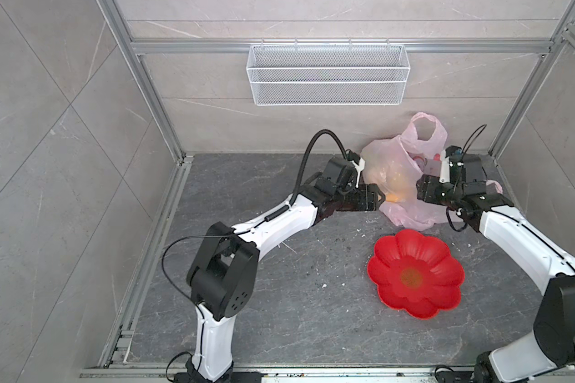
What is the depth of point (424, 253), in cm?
96.0
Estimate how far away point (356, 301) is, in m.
0.885
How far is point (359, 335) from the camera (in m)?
0.831
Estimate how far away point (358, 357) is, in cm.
79.8
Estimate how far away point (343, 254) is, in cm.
97.5
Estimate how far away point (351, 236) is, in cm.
101.7
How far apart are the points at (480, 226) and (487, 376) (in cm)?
30.6
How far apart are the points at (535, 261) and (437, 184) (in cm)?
32.3
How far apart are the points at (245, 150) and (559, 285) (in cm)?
106.2
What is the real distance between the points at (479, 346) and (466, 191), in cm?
42.3
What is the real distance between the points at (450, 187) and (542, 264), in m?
0.290
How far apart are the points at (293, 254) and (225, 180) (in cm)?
38.1
